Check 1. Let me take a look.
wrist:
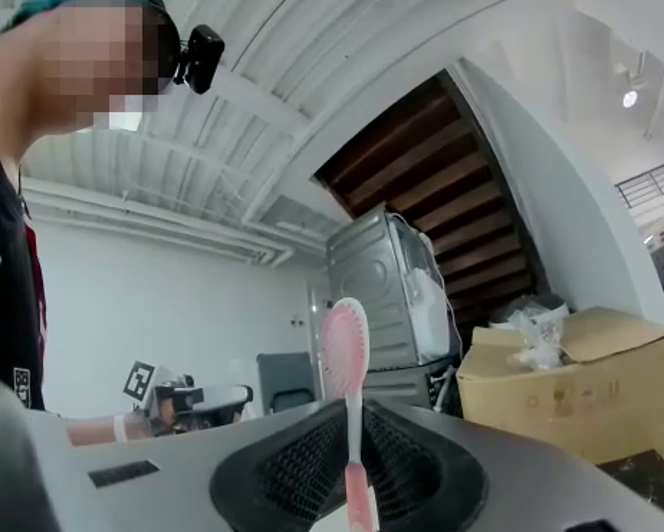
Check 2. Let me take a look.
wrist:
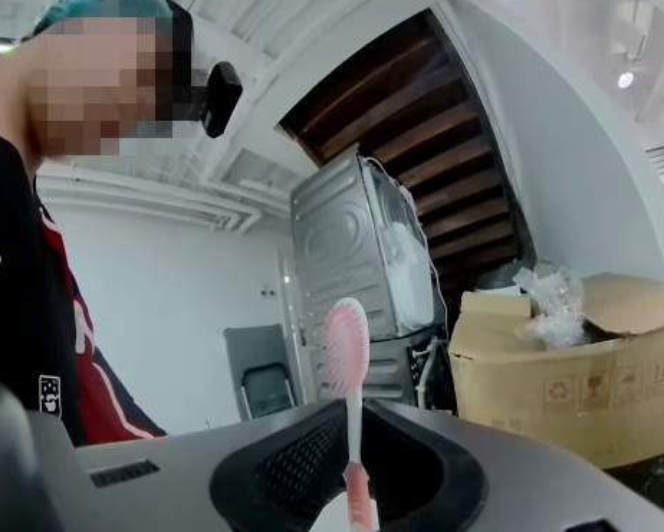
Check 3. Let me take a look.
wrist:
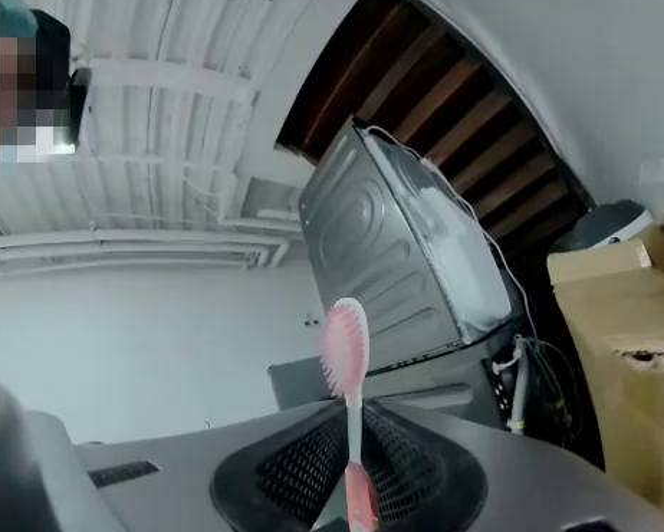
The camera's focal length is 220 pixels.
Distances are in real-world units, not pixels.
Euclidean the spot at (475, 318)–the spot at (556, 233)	1.74 metres
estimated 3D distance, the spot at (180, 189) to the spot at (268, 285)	1.24 metres
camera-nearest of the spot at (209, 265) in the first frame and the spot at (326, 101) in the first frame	the spot at (326, 101) in the first frame
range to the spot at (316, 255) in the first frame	3.05 metres
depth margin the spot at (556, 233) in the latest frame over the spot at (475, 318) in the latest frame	0.81 metres
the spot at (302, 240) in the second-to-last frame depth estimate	1.08 metres
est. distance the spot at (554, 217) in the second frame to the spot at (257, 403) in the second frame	2.69 metres
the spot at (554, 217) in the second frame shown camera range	0.91 metres
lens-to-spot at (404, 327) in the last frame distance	0.51 metres
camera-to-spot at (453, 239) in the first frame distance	1.81 metres
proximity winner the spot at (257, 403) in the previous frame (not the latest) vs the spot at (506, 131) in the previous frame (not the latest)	the spot at (506, 131) in the previous frame (not the latest)
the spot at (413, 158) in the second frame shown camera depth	1.53 metres
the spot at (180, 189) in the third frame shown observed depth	1.69 metres
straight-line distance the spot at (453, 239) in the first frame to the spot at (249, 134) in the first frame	1.94 metres
